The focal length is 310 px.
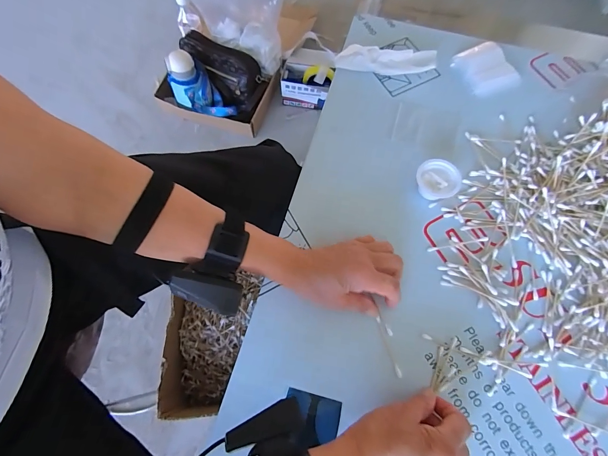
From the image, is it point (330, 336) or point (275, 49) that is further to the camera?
point (275, 49)

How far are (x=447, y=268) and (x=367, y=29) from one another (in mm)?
418

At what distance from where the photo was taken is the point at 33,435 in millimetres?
298

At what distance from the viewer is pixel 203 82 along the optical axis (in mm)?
888

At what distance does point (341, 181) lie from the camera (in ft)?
1.44

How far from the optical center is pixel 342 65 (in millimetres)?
477

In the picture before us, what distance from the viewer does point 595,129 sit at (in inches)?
16.15

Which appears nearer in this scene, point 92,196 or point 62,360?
point 92,196

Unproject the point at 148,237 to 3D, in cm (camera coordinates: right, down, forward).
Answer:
(-14.5, 0.9, 29.2)

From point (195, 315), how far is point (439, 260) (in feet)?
1.82

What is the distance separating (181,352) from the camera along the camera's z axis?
70.1 centimetres

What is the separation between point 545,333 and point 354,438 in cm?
25.2

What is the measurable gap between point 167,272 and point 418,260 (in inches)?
11.33

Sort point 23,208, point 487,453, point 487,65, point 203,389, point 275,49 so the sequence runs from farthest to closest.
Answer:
point 275,49 → point 203,389 → point 487,65 → point 487,453 → point 23,208

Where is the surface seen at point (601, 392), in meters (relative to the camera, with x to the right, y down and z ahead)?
(0.319, 0.177, 0.337)

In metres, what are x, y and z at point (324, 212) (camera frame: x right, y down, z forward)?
(0.027, -0.020, 0.417)

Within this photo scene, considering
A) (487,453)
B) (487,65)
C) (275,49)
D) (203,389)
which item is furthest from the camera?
(275,49)

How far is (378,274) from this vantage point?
1.078 feet

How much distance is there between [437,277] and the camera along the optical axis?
378mm

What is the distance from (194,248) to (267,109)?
0.86m

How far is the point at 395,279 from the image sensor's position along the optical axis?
34.0cm

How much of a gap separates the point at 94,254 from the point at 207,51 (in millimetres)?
772

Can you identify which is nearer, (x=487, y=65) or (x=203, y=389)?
(x=487, y=65)
